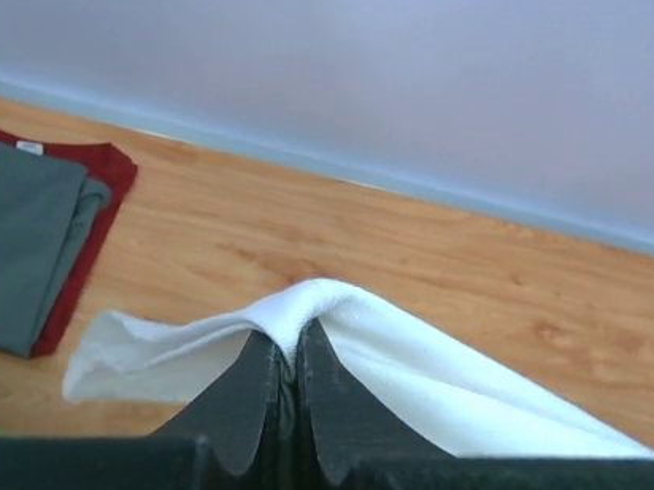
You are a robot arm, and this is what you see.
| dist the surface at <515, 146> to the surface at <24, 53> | 0.578 metres |
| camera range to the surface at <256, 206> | 0.722 metres |
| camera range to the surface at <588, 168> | 0.776 metres |
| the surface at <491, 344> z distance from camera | 0.718 metres |
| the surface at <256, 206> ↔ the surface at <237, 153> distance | 0.081 metres |
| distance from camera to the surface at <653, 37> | 0.615 metres |
